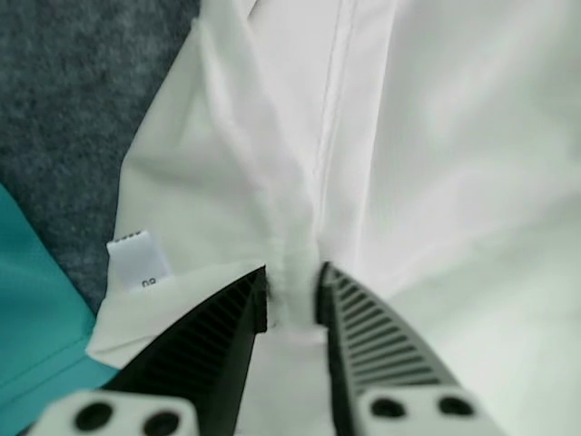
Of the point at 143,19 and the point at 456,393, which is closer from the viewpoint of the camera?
the point at 456,393

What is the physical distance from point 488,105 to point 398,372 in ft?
0.325

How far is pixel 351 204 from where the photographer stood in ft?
0.481

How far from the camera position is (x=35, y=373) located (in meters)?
0.131

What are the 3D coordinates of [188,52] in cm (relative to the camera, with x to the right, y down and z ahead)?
(-3.0, -5.0, 12.9)

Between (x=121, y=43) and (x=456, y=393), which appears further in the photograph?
(x=121, y=43)

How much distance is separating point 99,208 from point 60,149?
0.84 inches

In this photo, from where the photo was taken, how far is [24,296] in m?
0.127

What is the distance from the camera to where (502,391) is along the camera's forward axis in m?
0.163

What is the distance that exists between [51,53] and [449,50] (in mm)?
125

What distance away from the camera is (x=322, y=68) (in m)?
0.140

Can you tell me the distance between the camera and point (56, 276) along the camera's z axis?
13.1 centimetres

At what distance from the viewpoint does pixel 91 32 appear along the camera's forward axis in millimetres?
124

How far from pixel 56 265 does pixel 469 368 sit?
0.155 meters

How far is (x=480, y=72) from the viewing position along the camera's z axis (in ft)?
0.456

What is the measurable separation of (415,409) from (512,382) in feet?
0.362

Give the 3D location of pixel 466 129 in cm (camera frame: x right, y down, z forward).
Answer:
(6.3, -2.9, 14.4)

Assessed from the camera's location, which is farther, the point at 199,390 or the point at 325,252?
the point at 325,252

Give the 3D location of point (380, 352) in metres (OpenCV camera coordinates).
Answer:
(0.023, 0.033, 0.099)

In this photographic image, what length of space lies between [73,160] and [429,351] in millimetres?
116

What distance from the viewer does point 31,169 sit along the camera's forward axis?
129 millimetres
